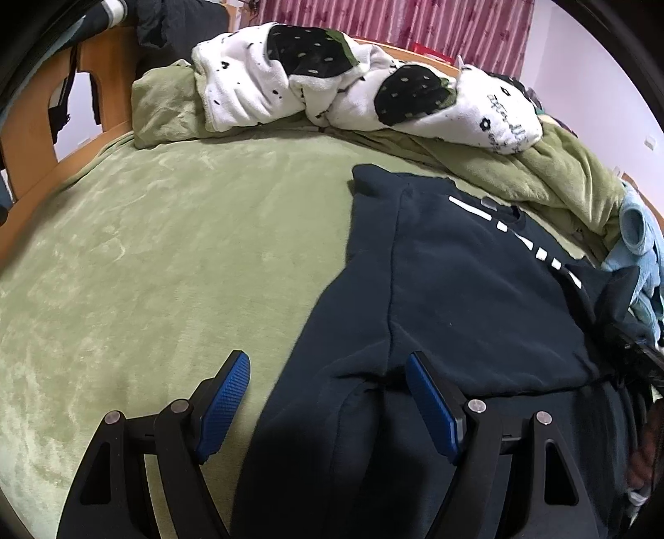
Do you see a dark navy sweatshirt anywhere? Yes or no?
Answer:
Yes.
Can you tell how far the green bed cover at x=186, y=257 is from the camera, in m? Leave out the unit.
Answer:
0.195
